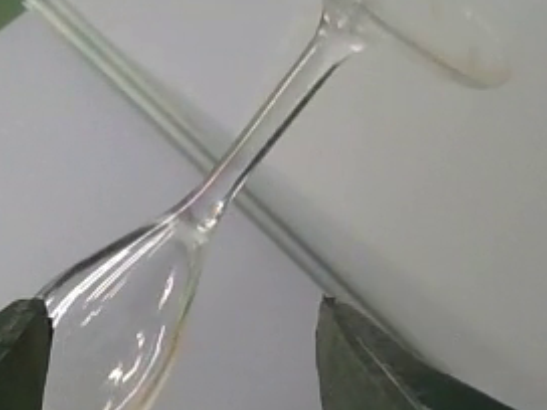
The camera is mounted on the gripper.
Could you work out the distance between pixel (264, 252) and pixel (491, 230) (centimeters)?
It's about 35.5 cm.

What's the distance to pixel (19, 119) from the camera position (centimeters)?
It's about 96.9 cm away.

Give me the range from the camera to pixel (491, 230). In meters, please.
About 0.683 m.

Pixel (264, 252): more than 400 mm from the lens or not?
Yes.

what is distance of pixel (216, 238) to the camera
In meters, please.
0.971 m from the camera.

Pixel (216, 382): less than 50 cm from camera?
No.

